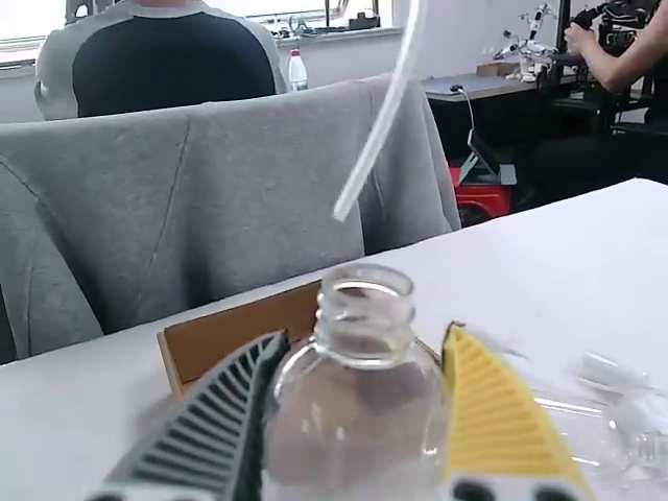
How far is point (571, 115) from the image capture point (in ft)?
6.247

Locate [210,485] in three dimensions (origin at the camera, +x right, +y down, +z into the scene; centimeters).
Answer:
(-2.1, 3.9, 7.8)

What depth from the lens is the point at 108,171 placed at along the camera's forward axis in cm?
44.8

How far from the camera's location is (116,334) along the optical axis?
456 millimetres

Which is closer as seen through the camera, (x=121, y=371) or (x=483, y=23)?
(x=121, y=371)

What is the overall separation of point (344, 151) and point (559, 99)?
178.8 cm

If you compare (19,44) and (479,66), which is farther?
(479,66)

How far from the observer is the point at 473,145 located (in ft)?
5.741

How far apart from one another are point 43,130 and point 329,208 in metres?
0.283

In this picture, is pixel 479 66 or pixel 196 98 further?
pixel 479 66

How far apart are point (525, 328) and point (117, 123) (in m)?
0.407

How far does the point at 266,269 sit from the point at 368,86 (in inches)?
9.35

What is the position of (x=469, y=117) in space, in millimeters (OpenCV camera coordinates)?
(572, -571, 2007)

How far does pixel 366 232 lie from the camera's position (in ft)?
1.979

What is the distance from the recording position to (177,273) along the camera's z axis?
1.669 feet

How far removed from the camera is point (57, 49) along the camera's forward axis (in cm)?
75.4

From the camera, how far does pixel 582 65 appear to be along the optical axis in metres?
1.824
